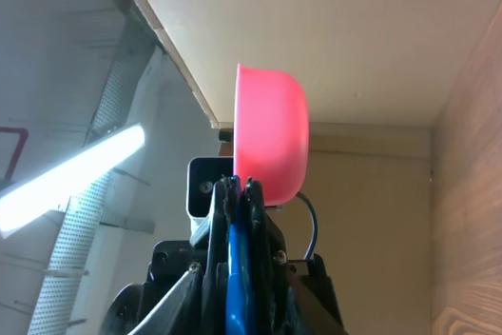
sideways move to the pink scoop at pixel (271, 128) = right 0.013 m
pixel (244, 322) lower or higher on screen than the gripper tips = lower
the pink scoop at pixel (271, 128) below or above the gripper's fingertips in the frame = above
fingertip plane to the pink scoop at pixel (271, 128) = 0.056 m
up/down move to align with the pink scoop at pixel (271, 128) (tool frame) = up 0.032 m
